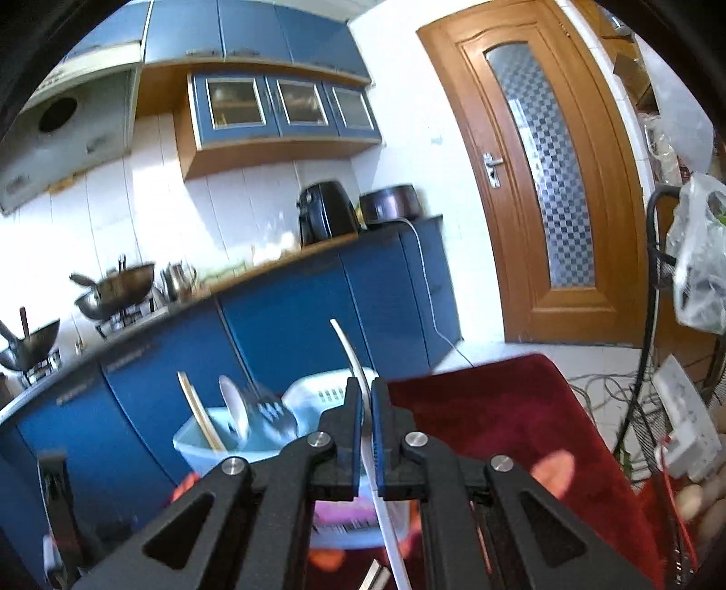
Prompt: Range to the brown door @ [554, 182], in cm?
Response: About 95.8 cm from the camera.

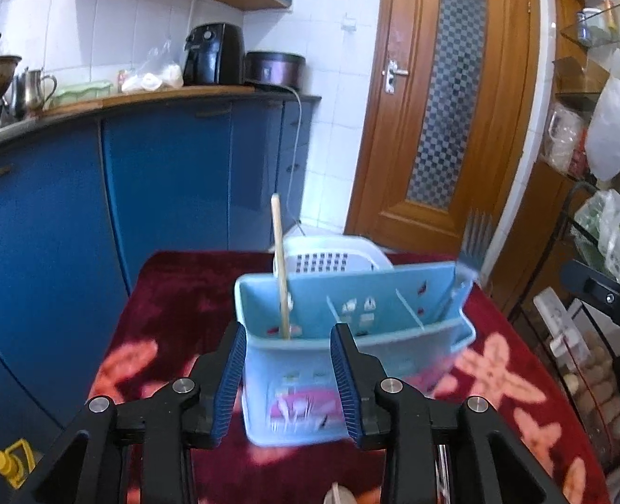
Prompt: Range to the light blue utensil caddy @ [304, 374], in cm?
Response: About 15.8 cm from the camera.

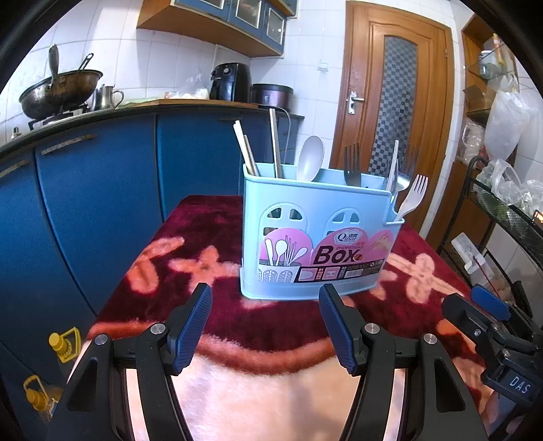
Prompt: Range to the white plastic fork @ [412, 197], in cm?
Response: About 21.6 cm from the camera.

